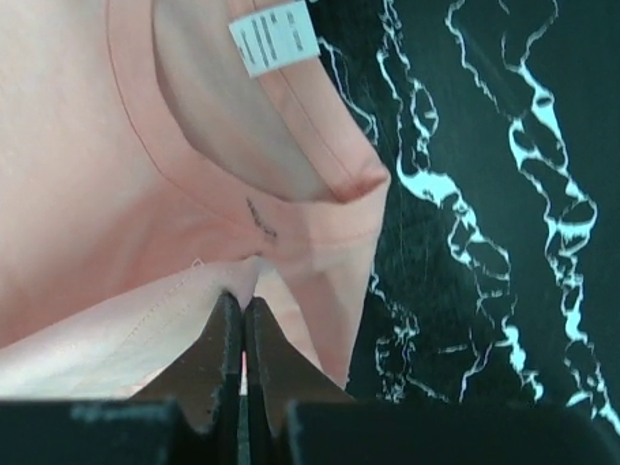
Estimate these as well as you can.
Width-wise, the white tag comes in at 3.4 cm.
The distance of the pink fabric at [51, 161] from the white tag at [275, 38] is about 12.3 cm.
